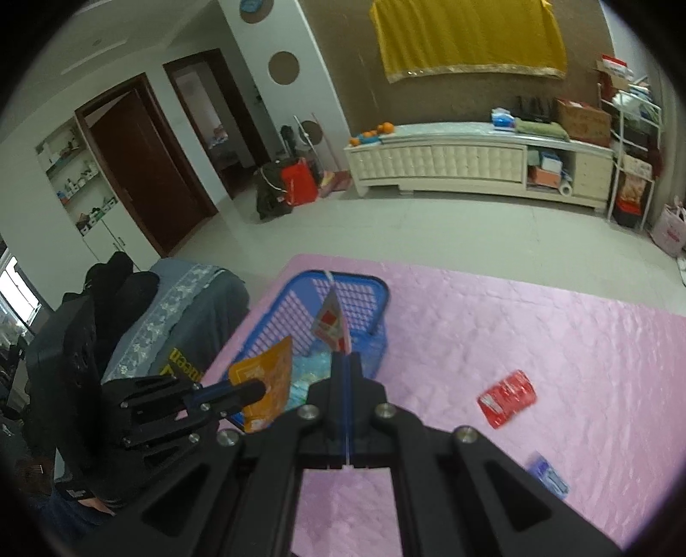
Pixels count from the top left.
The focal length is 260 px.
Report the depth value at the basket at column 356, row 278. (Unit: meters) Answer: I'd say 0.385 meters.
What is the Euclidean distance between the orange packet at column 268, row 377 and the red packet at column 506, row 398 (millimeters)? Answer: My estimate is 324 millimeters.
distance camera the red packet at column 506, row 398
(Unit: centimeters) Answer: The depth is 30.0 centimeters.
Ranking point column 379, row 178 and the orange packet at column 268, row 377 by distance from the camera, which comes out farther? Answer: Point column 379, row 178 is the more distant one.
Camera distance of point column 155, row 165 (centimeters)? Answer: It's about 202.5 centimeters away.
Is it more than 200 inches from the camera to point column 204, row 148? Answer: no
